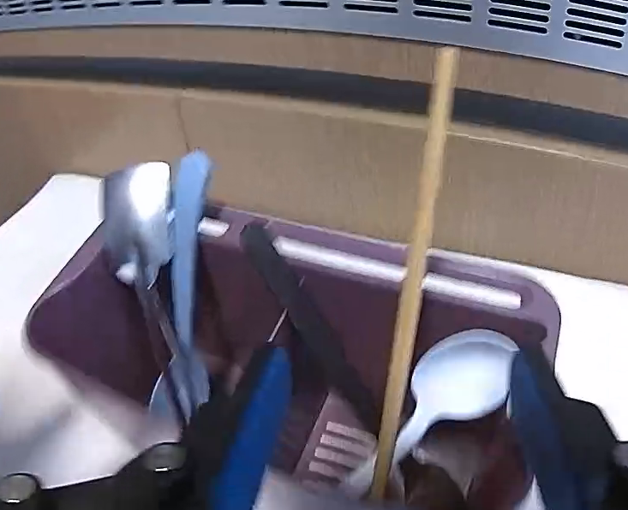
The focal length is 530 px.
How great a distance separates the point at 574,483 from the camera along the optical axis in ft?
0.240

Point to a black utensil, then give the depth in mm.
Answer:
(305, 312), 193 mm

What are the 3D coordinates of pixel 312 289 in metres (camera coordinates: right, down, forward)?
(-0.001, 0.013, 0.199)

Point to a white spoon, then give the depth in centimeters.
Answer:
(455,380), 17.6 centimeters

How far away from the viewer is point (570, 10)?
204mm

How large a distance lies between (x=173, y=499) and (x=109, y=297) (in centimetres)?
15.9

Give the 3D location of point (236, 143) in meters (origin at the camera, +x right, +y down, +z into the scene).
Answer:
(-0.054, -0.075, 0.352)

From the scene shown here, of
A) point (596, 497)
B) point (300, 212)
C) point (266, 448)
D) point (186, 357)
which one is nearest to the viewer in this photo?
point (596, 497)

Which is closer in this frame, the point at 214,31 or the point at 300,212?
the point at 214,31

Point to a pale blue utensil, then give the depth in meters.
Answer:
(187, 235), 0.208 meters

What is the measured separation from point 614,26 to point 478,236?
0.158 m

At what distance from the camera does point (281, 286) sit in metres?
0.190

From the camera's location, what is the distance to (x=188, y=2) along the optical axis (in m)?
0.285

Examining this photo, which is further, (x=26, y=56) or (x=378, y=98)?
(x=26, y=56)

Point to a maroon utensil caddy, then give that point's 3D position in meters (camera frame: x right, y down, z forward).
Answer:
(487, 295), at (0.059, 0.015, 0.175)

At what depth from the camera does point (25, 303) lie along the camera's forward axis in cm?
33.8

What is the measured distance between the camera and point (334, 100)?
30.5cm

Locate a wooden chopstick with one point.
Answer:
(421,252)

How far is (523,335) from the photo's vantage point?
168 mm

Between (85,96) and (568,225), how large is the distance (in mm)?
366

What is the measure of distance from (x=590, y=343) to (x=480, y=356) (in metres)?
0.136

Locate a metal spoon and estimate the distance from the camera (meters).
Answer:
[139, 209], 0.215 meters

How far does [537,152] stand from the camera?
0.867 ft
